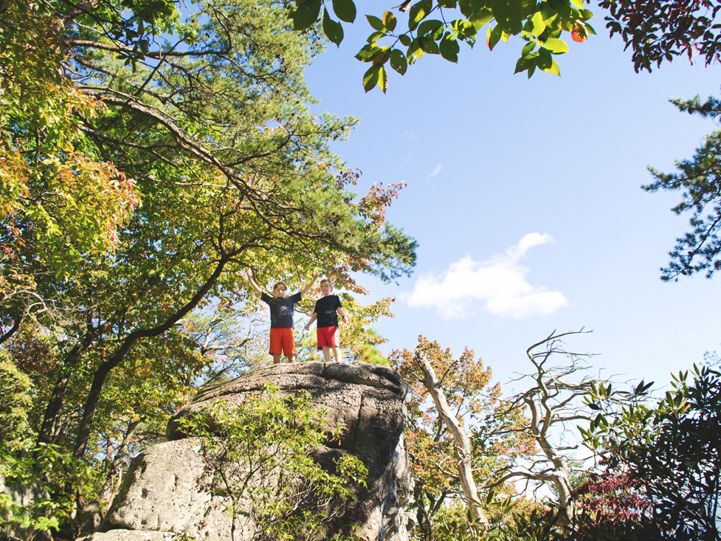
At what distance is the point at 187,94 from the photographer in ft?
23.2

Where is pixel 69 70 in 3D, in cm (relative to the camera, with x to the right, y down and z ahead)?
(-397, -273, 582)

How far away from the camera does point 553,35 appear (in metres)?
2.09

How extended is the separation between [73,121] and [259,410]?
3.93 metres

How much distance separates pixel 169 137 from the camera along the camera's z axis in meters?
7.91

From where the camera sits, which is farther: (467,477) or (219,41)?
(467,477)

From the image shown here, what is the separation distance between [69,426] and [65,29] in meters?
13.2

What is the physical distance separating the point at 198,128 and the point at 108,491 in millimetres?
7501

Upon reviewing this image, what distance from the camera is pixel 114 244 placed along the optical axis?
198 inches

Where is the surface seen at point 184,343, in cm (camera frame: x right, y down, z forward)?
(-418, 174, 1002)

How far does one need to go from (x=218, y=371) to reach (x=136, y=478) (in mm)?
10768

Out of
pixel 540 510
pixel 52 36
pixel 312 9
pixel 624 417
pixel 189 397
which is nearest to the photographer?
pixel 312 9

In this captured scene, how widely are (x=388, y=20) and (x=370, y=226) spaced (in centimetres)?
505

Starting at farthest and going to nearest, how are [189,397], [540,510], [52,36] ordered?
[189,397] > [52,36] > [540,510]

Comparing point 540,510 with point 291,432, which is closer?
point 540,510

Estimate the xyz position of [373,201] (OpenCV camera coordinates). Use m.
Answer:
(0.34, -1.74, 10.39)

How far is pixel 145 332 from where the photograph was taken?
877 centimetres

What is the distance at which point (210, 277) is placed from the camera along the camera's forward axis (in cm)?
908

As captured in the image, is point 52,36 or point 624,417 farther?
point 52,36

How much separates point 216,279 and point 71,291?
10.2 feet

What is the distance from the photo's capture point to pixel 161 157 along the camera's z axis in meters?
7.62

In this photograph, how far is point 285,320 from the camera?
7.10 metres

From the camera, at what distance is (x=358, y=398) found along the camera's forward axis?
20.2 ft
